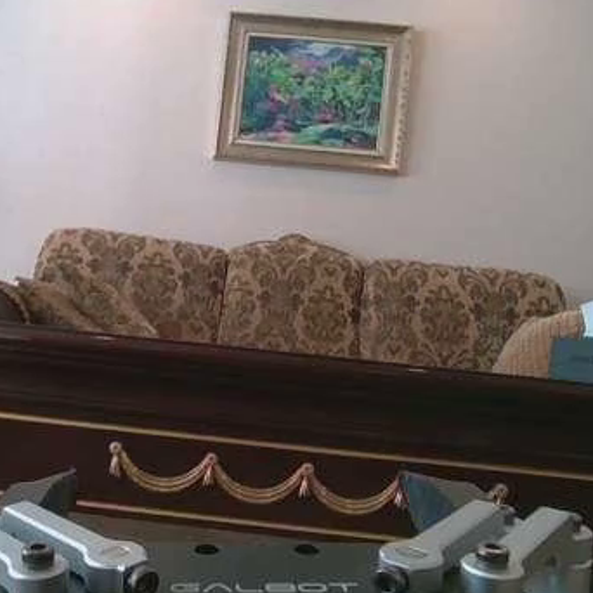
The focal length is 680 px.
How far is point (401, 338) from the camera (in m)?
2.476
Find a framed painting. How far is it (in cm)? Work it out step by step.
Position in the image: (312, 85)
Endpoints: (224, 83), (407, 100)
Span in pixels = sqrt((407 - 224)^2 + (100 - 83)^2) = 184 px
Real span ≈ 77.9 cm
Depth = focal length * real span / span in pixels = 680 * 77.9 / 184 = 287.9 cm
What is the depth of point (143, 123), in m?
2.936
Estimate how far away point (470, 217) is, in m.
2.823
